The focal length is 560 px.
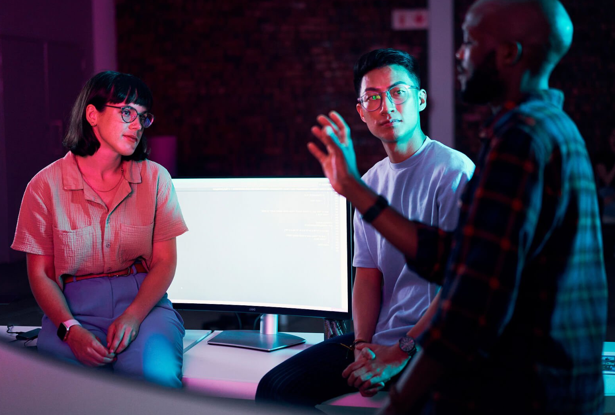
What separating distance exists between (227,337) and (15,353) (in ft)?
4.12

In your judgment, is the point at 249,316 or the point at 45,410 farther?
the point at 249,316

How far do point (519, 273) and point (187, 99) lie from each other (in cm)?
576

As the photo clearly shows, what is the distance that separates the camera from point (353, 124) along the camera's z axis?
579cm

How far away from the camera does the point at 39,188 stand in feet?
4.87

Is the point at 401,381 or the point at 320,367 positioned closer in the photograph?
the point at 401,381

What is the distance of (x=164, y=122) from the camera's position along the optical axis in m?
6.09

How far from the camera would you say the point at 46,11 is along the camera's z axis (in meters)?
5.59

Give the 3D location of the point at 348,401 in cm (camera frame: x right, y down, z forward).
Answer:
(10, 47, 134)

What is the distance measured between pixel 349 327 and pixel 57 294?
7.89ft

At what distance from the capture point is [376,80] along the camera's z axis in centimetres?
151

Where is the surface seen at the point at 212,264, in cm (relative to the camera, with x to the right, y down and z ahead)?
(-28, 17, 165)

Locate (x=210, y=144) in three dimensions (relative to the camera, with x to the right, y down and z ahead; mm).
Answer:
(-1052, -679, 6043)

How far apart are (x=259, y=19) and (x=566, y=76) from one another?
3.21 meters

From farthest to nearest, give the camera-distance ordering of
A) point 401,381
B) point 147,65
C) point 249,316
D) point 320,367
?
point 147,65 → point 249,316 → point 320,367 → point 401,381

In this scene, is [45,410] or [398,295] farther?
[398,295]

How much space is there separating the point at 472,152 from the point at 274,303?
15.1 feet

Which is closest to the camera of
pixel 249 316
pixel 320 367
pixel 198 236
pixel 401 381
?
pixel 401 381

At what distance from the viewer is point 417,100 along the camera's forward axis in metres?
1.53

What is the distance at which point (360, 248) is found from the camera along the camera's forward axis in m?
1.56

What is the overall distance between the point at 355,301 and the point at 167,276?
1.70ft

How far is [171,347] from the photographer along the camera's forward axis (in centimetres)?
140

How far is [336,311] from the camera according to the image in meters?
1.54
